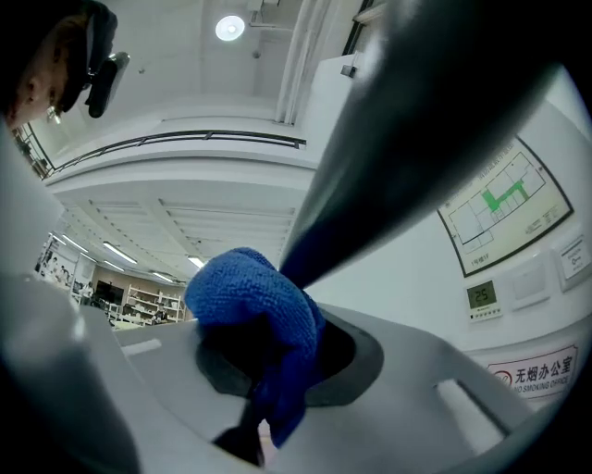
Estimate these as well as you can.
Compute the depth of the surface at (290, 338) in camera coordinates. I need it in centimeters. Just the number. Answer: 6.4
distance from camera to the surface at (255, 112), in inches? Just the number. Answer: 91.0
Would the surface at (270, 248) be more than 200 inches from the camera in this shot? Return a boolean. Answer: false
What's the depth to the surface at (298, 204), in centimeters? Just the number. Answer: 125.0
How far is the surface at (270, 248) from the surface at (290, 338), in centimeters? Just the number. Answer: 262.5
